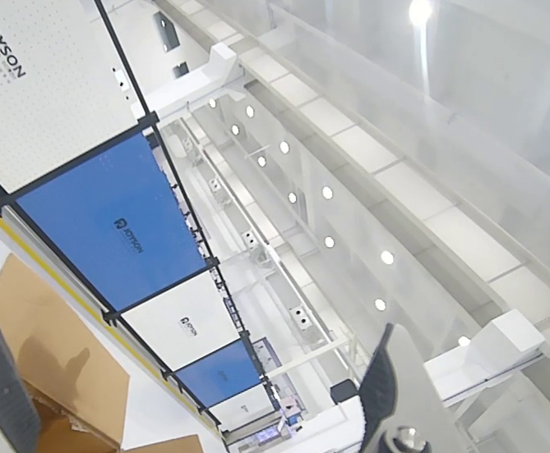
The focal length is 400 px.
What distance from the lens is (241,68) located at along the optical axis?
834.8 cm

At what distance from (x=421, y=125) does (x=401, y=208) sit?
3.938 ft

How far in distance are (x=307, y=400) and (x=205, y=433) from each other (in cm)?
261.7

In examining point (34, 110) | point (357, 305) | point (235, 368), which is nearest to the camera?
point (34, 110)

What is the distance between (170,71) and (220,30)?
4.079 feet

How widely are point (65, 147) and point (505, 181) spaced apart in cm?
551.5

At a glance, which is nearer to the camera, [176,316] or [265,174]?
[176,316]

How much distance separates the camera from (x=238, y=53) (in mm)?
8338

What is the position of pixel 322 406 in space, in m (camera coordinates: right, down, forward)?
(0.931, 3.285, 7.087)

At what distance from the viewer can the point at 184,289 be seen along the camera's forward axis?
11.587 feet

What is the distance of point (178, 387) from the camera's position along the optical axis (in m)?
4.598

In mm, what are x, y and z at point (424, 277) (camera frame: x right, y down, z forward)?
(2317, 839, 6745)

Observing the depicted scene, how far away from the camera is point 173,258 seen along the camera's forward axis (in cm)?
323.5

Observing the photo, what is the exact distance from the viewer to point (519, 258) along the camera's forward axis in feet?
18.850

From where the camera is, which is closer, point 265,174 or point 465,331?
point 465,331

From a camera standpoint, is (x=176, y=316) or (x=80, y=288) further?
(x=176, y=316)

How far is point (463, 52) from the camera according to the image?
570.6 cm

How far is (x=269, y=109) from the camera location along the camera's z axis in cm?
845.2

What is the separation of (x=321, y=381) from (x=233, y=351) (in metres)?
3.405

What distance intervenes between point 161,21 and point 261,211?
169.21 inches

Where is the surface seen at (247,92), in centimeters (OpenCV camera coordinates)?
(-61.1, -272.8, 878.0)

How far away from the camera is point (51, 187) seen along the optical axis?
2.361 meters

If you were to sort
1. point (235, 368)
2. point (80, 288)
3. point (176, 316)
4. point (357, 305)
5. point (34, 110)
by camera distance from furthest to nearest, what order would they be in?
1. point (357, 305)
2. point (235, 368)
3. point (176, 316)
4. point (80, 288)
5. point (34, 110)
